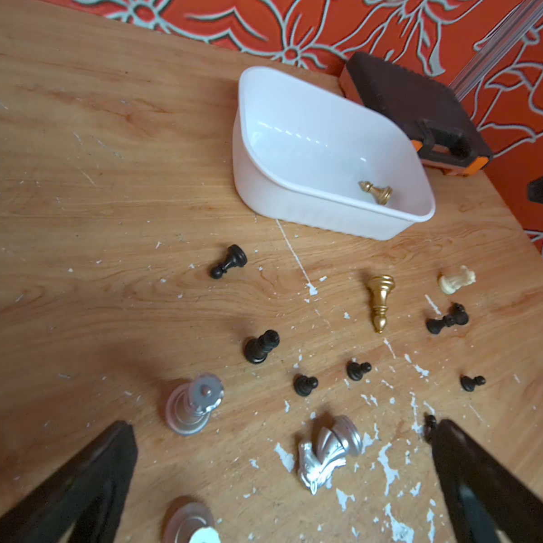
A curtain drawn across the picture starting from the right side would cover which first, the black pawn at 260,345 or the small gold pawn at 381,283?

the small gold pawn

Which edge of the image, right or left, is the gripper closer to than the small gold pawn at 381,283 is?

left

